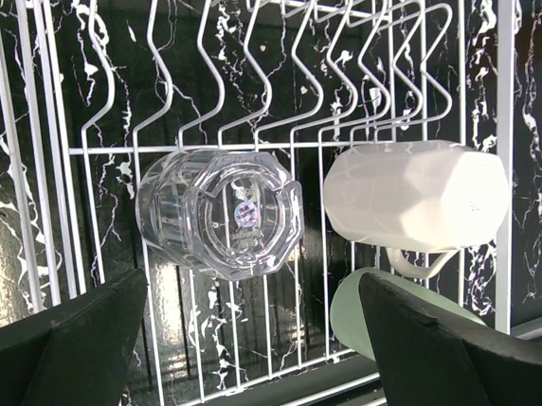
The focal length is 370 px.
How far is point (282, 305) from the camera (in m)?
0.328
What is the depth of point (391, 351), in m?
0.116
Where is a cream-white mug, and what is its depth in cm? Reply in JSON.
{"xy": [419, 194], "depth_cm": 22.7}
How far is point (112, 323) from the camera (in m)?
0.111
